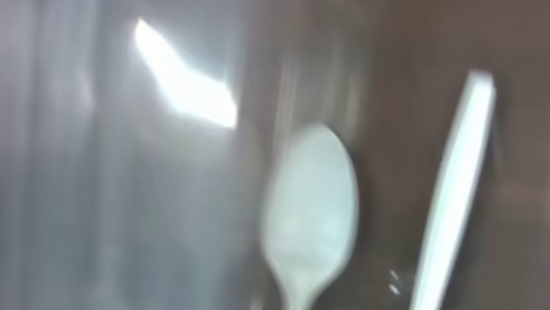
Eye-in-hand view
Input: I'd like to know the distance between the spot at [335, 230] and the spot at [228, 85]. (Unit: centimetres)
Output: About 7.4 cm
Input: From the spot at [201, 180], how far is the spot at [227, 297]? (Unit: centimetres)
Output: About 5.1 cm
Input: What's the distance between the spot at [412, 52] and the spot at [365, 31]? (Unit: centimetres)
Output: About 2.0 cm
Input: how about the spot at [227, 297], is it farther than 40 cm from the camera
(Y/N)
Output: N
Input: Camera-to-spot at [365, 31] range? (Unit: centimetres)
Output: About 18.6 cm
Input: Is the spot at [228, 85] nearer than 9 cm to the camera or not? (Y/N)
Output: N
Input: Depth reading at the spot at [335, 230]? (Unit: centimetres)
Output: About 18.6 cm
